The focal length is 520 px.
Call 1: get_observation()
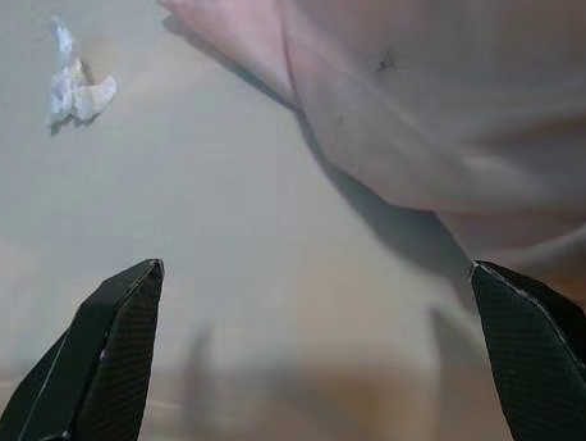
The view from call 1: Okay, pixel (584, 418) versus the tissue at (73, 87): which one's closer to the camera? pixel (584, 418)
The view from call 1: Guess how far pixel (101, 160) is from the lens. approximately 26.9 cm
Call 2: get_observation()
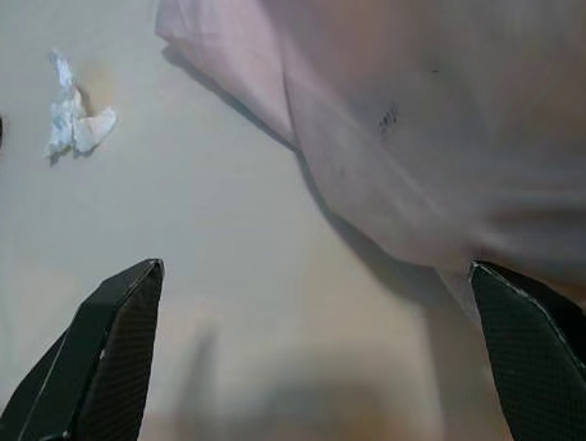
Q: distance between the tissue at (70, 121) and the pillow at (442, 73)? approximately 24.6 cm
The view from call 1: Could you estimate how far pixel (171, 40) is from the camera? approximately 29.1 cm
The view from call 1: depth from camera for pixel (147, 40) approximately 30.2 cm
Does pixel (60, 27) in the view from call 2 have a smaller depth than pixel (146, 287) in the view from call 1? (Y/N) N
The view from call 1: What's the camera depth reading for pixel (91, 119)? approximately 28.9 cm
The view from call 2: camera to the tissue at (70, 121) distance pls approximately 29.0 cm
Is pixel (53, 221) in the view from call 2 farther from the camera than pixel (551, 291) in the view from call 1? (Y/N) Y
